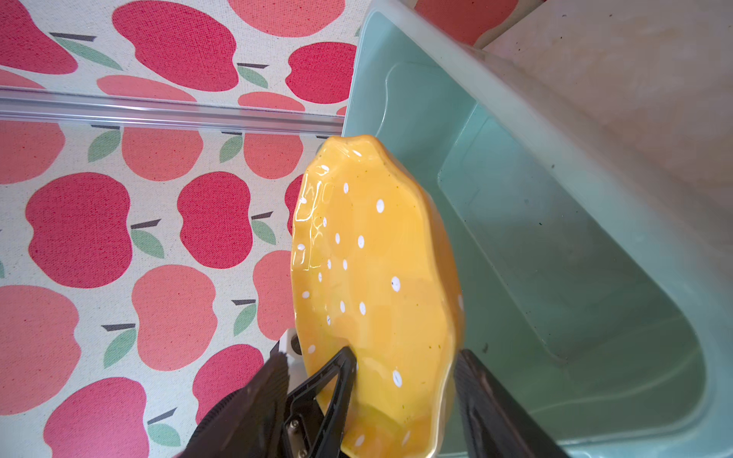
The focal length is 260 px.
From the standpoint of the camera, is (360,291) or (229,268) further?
(229,268)

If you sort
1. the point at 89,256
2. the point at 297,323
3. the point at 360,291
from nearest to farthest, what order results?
the point at 360,291 < the point at 297,323 < the point at 89,256

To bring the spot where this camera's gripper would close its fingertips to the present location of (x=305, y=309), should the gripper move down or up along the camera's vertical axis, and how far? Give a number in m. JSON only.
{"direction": "down", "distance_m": 0.032}

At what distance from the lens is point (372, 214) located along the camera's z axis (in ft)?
0.528

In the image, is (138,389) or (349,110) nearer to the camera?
(349,110)

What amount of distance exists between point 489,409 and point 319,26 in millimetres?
399

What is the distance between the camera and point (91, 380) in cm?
44.2

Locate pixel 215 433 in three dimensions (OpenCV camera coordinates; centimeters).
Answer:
(-3.7, 4.8, 6.1)

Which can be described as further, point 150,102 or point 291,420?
point 150,102

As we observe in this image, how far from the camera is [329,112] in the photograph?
581 millimetres

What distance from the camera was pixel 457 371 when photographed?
0.276ft

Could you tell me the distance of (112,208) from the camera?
0.460 meters

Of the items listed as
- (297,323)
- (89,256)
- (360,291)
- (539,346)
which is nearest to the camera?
(360,291)

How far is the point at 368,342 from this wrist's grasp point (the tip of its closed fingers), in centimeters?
8.4

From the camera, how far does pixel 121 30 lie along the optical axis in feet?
1.034

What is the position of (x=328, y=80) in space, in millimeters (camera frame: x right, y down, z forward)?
(-75, -230, 453)

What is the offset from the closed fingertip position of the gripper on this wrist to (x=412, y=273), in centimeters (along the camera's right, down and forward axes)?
(2.3, -2.4, 3.7)

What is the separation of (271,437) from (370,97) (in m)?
0.325

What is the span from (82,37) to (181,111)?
0.550 feet

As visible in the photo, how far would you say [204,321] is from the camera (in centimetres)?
51.3

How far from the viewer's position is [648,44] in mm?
216

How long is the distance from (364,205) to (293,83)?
15.18 inches

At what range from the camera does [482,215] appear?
384 millimetres

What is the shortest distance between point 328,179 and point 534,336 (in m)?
0.303

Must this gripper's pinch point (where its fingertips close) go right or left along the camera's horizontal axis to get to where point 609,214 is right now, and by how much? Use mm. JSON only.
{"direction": "right", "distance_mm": 88}

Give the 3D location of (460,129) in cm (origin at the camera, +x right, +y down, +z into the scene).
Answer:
(14.4, -13.4, 41.2)
